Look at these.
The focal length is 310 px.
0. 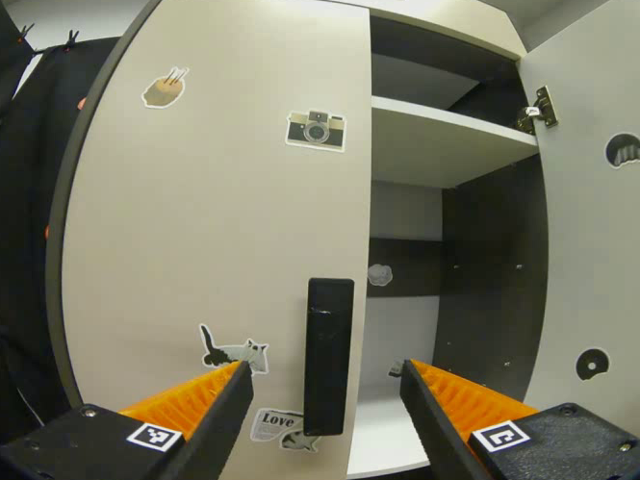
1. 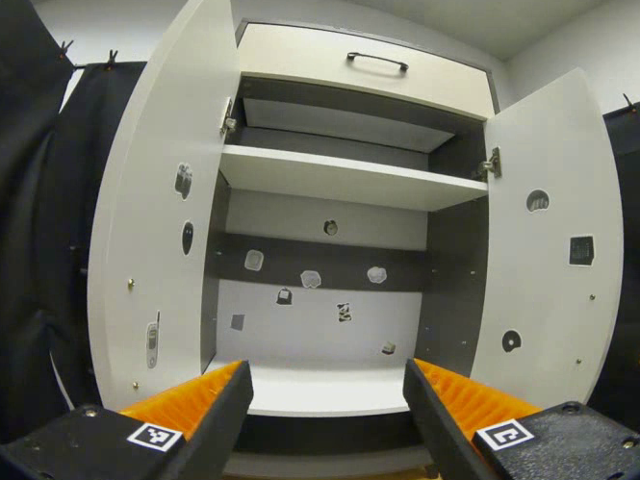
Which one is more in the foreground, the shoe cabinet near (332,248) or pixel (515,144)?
Pixel (515,144).
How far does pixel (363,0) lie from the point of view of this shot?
1466 mm.
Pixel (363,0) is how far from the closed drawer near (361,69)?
1818 mm.
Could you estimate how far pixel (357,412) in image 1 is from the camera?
439 mm.
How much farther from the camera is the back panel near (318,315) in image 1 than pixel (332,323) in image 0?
543 mm.
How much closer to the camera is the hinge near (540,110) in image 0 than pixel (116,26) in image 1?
665 mm.
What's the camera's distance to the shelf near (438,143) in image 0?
337 mm.
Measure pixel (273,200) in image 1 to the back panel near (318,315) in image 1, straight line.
333 mm.
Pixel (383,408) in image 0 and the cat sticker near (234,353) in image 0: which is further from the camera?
Pixel (383,408) in image 0.
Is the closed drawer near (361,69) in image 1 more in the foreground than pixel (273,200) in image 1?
Yes.
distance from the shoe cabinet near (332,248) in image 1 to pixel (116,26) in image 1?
1664 mm.
